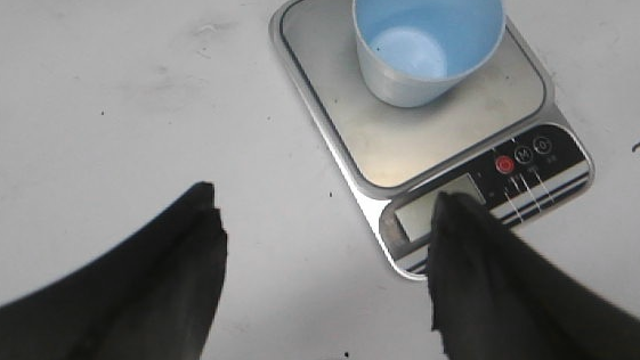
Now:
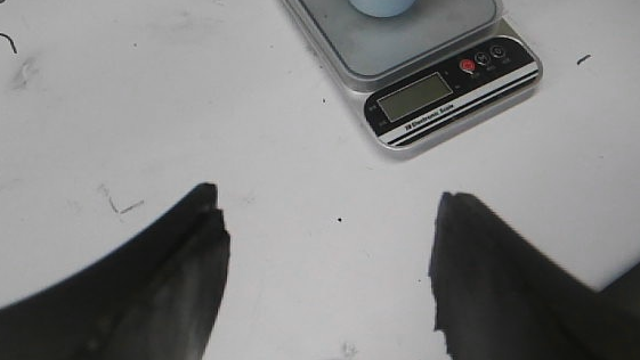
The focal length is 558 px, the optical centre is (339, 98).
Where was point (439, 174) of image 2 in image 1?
hidden
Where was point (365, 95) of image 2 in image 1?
[381, 203]
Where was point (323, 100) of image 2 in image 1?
[329, 194]
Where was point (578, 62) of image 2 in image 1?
[634, 148]
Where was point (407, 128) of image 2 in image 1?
hidden
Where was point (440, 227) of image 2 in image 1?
on the gripper
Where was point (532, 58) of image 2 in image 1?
[582, 156]
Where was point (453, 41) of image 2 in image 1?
[491, 139]
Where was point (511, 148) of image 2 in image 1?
hidden
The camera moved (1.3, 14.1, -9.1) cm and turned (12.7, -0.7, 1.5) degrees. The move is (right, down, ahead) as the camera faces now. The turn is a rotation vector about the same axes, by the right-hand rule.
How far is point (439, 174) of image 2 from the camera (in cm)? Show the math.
Same point in image 1: hidden, so can't triangulate
Depth ≈ 40.1 cm
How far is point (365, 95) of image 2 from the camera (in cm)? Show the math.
Same point in image 1: (381, 203)
Lens distortion: small
Without the rotation = (381, 203) rotated by (-12.7, 0.7, -1.5) degrees = (396, 338)
Disparity in y = 338 - 95 = 243 px
Pixels from centre = 338 - 98 = 240 px
Depth = (focal length × move down - pixels from centre × move ahead) / disparity = (558 × 14.1 - 240 × (-9.1)) / 243 = (7867.8 - (-2184)) / 243 = 10051.8 / 243 = 41.4 cm
